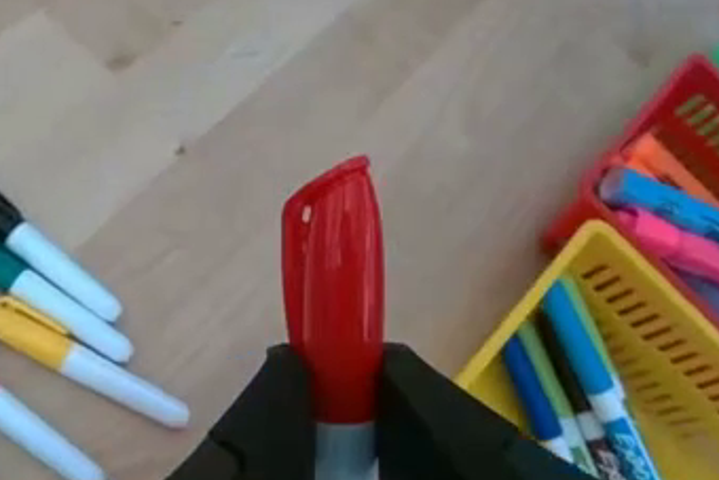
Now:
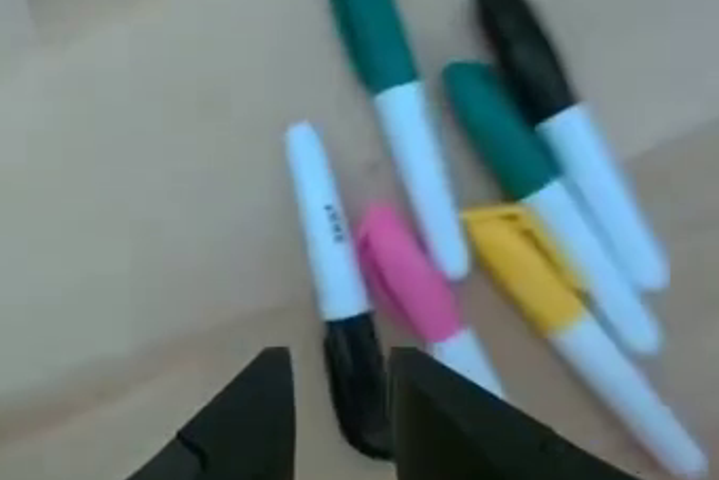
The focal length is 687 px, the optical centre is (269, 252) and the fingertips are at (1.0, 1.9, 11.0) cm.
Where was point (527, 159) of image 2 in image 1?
[3, 265]
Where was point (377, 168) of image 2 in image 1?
out of view
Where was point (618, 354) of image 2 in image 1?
[105, 363]
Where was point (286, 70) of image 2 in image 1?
out of view
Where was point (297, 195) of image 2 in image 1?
out of view
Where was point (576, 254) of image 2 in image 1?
[55, 312]
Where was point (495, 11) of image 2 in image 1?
out of view
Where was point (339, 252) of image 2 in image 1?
out of view
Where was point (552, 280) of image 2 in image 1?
[46, 334]
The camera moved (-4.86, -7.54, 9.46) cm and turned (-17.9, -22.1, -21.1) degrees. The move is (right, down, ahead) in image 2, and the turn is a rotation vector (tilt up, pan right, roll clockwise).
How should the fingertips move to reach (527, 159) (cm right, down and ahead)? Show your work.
Match in image 1: (3, 265)
Lens distortion: small
Corrected for the turn = (3, 265) rotated by (17.9, 22.1, 21.1) degrees = (322, 4)
Parallax in x = 322 - 527 = -205 px
Pixels from centre = 322 - 269 = 53 px
Depth = (focal length * move right - pixels from centre * move ahead) / parallax = (687 * (-4.86) - 53 * 9.46) / (-205) = (-3338.82 - 501.38) / (-205) = -3840.2 / (-205) = 18.7 cm
Right of the camera = (x - centre x) * depth / focal length = (527 - 269) * 18.7 / 687 = 7.0 cm
Down from the camera = (y - centre y) * depth / focal length = (159 - 252) * 18.7 / 687 = -2.5 cm
Offset = (right, down, depth) - fingertips = (7.0, -2.5, 18.7) - (1.0, 1.9, 11.0) = (6.0, -4.4, 7.7) cm
If I closed now, would that point be between the fingertips? no
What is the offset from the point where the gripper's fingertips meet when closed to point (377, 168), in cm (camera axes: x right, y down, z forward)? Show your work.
Match in image 1: out of view, so can't triangulate
Estimated depth ~ 19.4 cm
Right of the camera = (x - centre x) * depth / focal length = (377 - 269) * 19.4 / 687 = 3.0 cm
Down from the camera = (y - centre y) * depth / focal length = (168 - 252) * 19.4 / 687 = -2.4 cm
Offset = (right, down, depth) - fingertips = (3.0, -2.4, 19.4) - (1.0, 1.9, 11.0) = (2.0, -4.3, 8.4) cm
If I closed now, would that point be between the fingertips? no
